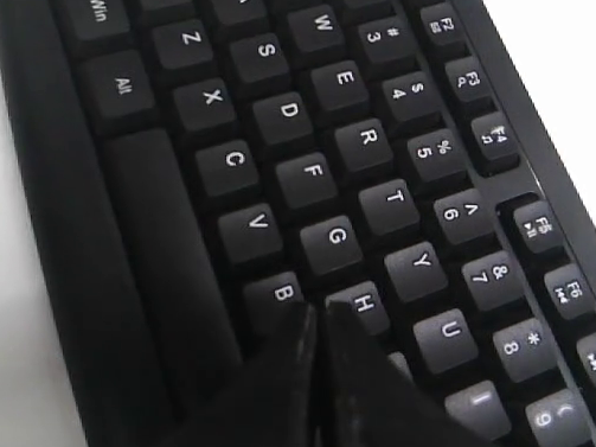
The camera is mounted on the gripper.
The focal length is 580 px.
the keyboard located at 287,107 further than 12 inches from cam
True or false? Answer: false
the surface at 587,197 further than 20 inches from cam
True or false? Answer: false
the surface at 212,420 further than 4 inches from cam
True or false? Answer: false
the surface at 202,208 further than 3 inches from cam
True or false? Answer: true
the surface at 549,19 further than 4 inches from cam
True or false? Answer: true
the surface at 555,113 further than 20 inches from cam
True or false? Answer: false
